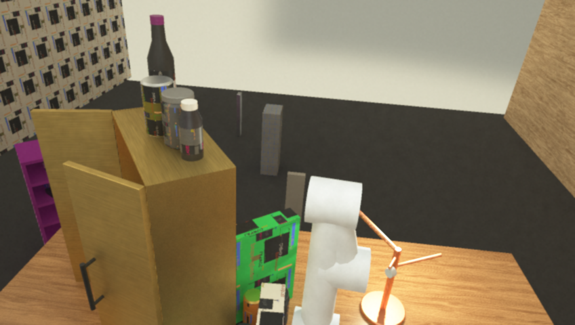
I'd like the distance from the camera to the bottle at (190, 131). I need it in centimetres. A rough figure will do. Return JSON.
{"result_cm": 76}
I'd like the distance from the camera to the box at (266, 253). I need it in centimetres. A rough figure will do. Return JSON.
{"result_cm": 107}
I'd like the distance from the camera to the can at (154, 103). I need it in centimetres. A rough figure will do. Return JSON.
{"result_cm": 83}
I'd like the distance from the camera to the spot at (357, 200). I need it in centimetres. A rough figure will do. Return JSON.
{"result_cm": 83}
I'd like the distance from the camera to the spot at (87, 313). I need it in centimetres. A rough figure will do. Return JSON.
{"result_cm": 113}
I'd like the distance from the camera to the spot at (112, 147). I need it in centimetres. A rough figure will do. Return JSON.
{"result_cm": 102}
Depth of the spot at (331, 323) from the viewer? I need it in centimetres. A rough figure will do. Return JSON.
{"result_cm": 96}
